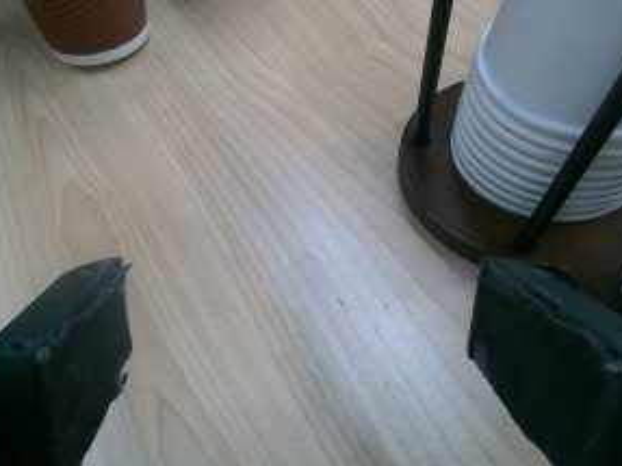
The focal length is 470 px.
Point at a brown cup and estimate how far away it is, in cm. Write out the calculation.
Position in the image: (94, 29)
Edges: (40, 32), (146, 32)
Size in the image = 146 - 40 = 106 px
True size ≈ 6.0 cm
Depth = focal length · true size / size in the image = 470 · 6.0 / 106 = 26.6 cm
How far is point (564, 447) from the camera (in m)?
0.071
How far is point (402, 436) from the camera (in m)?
0.163
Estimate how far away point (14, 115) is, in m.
0.276
